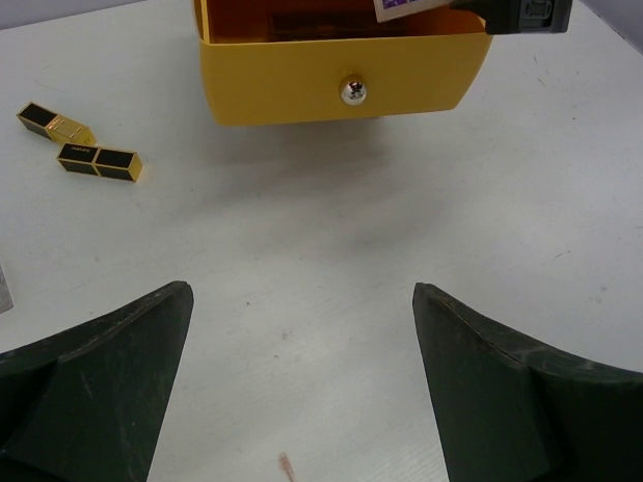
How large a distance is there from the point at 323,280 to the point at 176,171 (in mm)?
196

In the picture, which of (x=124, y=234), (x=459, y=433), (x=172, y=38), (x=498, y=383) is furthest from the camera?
(x=172, y=38)

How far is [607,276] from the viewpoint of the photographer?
426mm

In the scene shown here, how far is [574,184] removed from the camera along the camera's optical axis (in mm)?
478

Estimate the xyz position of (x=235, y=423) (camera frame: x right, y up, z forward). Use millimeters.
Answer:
(-71, -149, 329)

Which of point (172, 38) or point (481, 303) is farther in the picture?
point (172, 38)

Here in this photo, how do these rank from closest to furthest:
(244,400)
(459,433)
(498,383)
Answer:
(498,383)
(459,433)
(244,400)

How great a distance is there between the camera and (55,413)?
0.240ft

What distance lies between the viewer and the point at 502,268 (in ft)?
1.372

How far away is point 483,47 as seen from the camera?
12.16 inches

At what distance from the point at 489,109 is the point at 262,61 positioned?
0.348 meters

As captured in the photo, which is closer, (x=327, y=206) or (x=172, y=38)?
(x=327, y=206)

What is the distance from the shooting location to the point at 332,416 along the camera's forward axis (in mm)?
340

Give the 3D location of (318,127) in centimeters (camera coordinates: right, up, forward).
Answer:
(-0.4, 13.2, 47.7)

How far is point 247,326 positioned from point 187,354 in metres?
0.056

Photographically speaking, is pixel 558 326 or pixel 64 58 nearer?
pixel 558 326

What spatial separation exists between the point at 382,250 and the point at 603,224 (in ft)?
0.845

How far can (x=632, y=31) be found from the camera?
65.6 centimetres

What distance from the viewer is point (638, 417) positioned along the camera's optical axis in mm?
48

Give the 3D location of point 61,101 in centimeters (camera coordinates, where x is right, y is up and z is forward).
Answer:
(-29.6, 15.9, 45.7)

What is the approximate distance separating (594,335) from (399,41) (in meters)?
0.331

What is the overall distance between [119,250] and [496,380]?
380mm

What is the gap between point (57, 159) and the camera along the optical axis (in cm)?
39.9
